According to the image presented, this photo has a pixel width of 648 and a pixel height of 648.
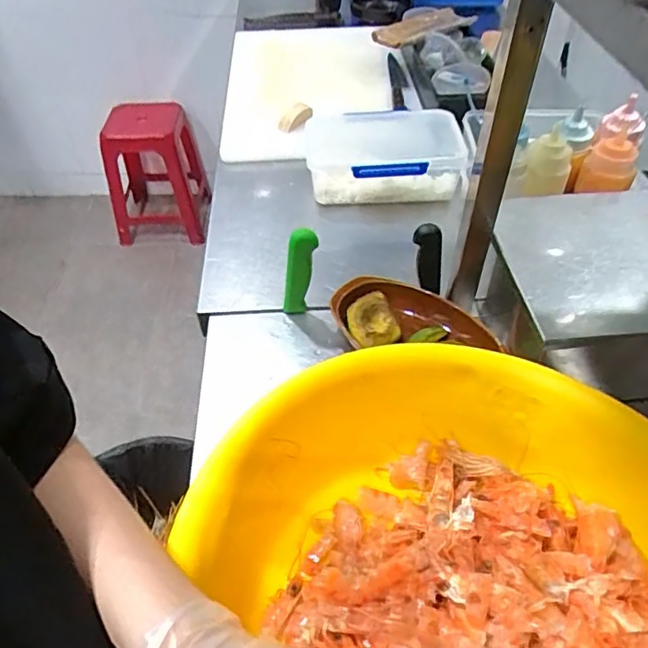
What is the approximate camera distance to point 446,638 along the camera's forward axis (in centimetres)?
42.6

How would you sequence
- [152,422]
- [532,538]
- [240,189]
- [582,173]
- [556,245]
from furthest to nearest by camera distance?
[152,422] > [240,189] > [582,173] > [556,245] > [532,538]

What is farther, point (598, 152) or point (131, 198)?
point (131, 198)

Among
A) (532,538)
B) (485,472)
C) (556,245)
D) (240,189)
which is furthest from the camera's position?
(240,189)

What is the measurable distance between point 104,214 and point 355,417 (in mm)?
1876

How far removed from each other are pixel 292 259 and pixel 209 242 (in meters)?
0.191

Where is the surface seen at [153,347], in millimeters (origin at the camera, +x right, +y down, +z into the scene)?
(-538, 73, 1747)

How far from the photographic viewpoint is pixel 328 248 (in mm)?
853

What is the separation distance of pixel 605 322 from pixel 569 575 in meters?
0.247

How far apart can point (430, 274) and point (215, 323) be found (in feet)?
0.961

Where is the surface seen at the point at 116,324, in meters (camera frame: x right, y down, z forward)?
(-0.740, 0.001, 1.976)

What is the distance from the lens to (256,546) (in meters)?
0.490

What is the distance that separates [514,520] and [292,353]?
32.7cm

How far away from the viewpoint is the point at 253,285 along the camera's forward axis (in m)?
0.788

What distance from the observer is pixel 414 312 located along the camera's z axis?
0.710 meters

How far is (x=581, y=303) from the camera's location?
1.852 feet

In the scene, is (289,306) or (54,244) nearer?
(289,306)

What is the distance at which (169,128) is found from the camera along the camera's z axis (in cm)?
184.5

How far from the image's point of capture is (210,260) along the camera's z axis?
81.4 cm

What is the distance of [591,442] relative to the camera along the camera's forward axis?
48.5cm

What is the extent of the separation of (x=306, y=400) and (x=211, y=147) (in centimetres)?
164.7

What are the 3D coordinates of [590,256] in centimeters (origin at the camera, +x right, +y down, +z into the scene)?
(30.5, -7.7, 63.3)

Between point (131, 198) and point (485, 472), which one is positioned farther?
point (131, 198)
